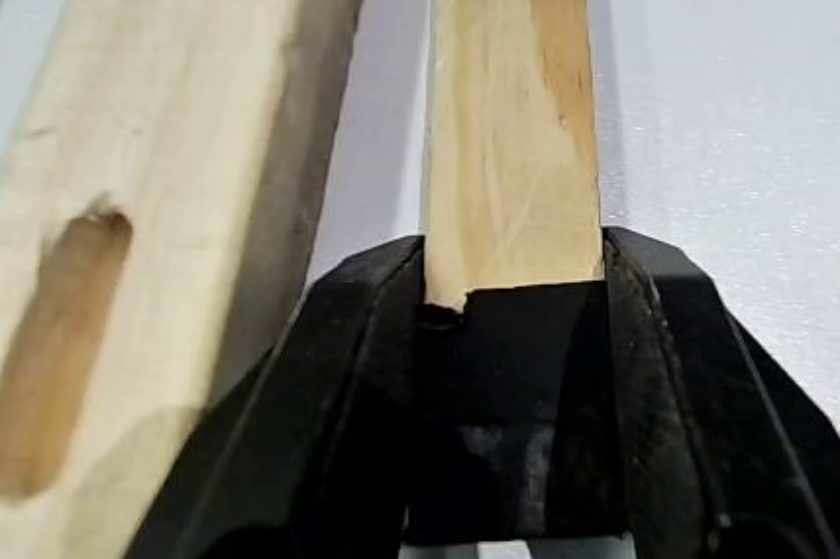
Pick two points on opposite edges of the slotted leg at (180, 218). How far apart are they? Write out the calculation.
Physical size ≈ 4.8 cm
Edges: (9, 150), (303, 268)
Size in pixels = sqrt((303 - 9)^2 + (268 - 150)^2) = 317 px
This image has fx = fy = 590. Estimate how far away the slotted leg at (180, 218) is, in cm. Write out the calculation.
Depth = focal length * physical size / size in pixels = 590 * 4.8 / 317 = 8.9 cm
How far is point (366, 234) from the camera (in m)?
0.105
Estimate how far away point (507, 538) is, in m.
0.079
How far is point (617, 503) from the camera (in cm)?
8.1
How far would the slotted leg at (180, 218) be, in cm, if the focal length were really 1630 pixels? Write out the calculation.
Depth = focal length * physical size / size in pixels = 1630 * 4.8 / 317 = 24.7 cm
